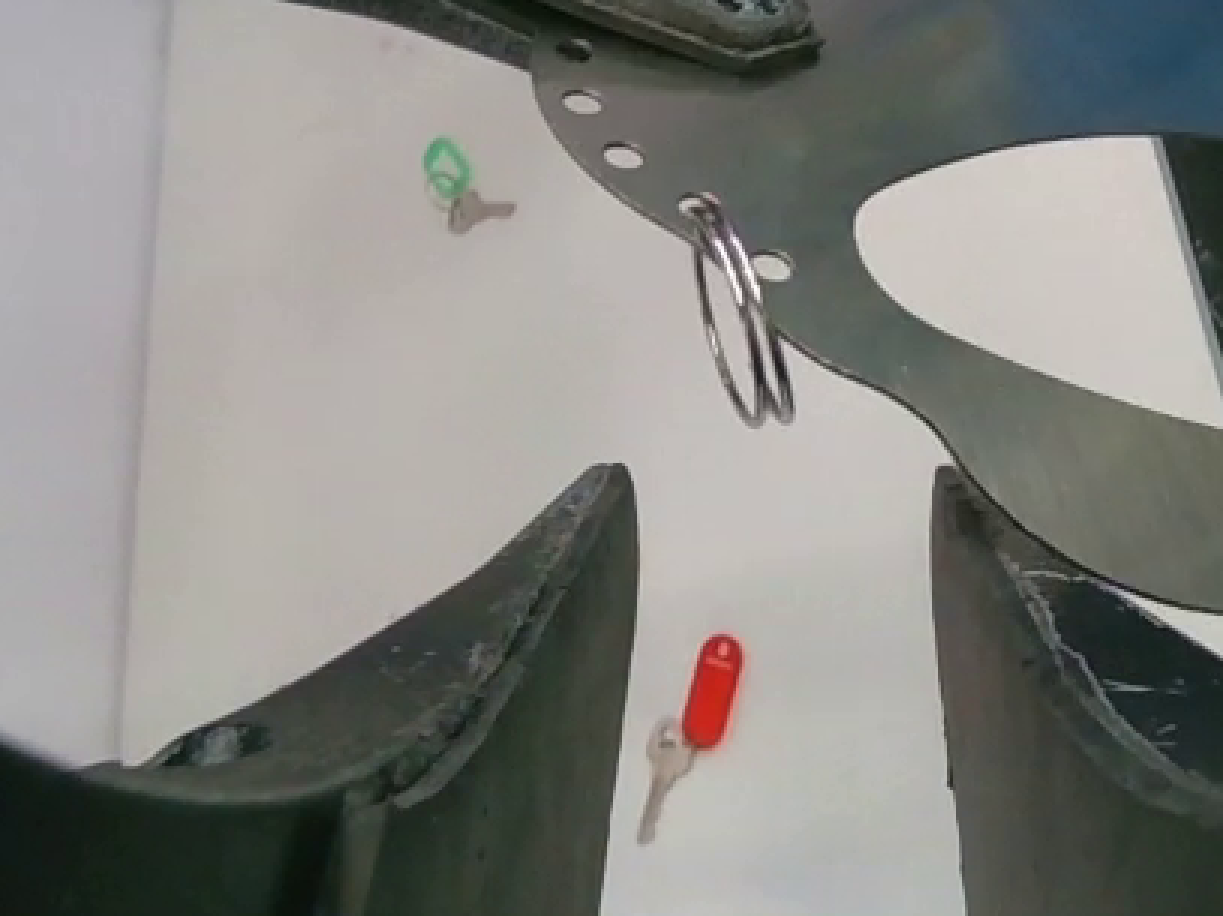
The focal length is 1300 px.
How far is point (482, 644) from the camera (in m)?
0.093
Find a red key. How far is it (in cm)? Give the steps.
Position in the image: (719, 659)
Edge pixels: (699, 745), (726, 634)
Span in pixels = √((726 − 699)² + (745 − 634)²) = 114 px
Physical span ≈ 4.7 cm
Distance = focal length × physical span / span in pixels = 1300 × 4.7 / 114 = 53.6 cm
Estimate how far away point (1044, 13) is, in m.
0.172
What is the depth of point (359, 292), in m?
0.774
